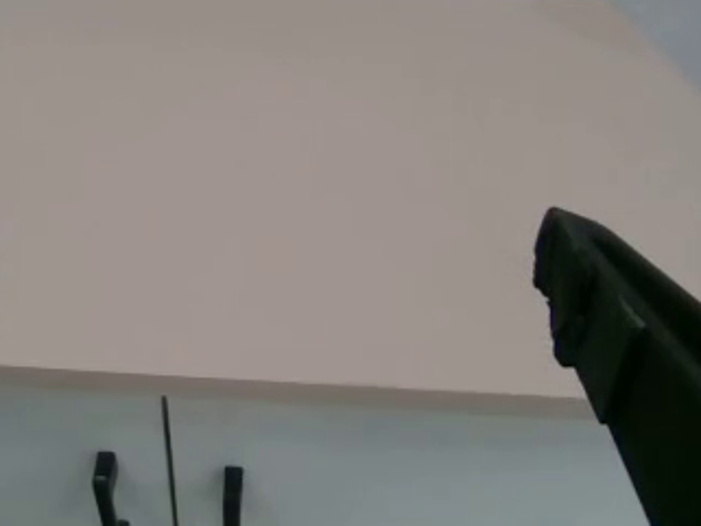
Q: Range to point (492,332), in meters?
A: 0.412 m
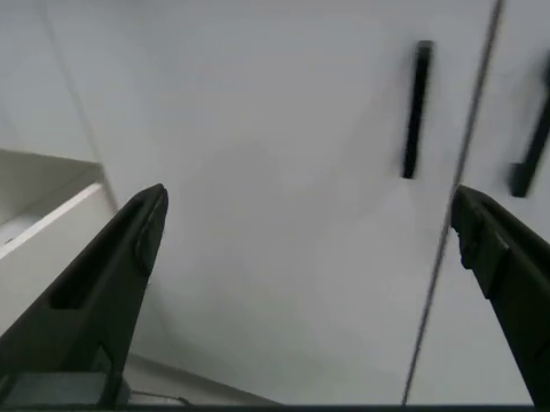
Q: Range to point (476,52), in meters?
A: 0.253 m
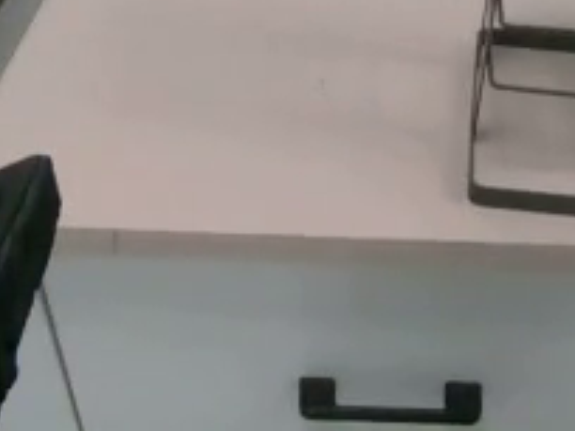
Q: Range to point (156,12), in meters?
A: 0.594 m
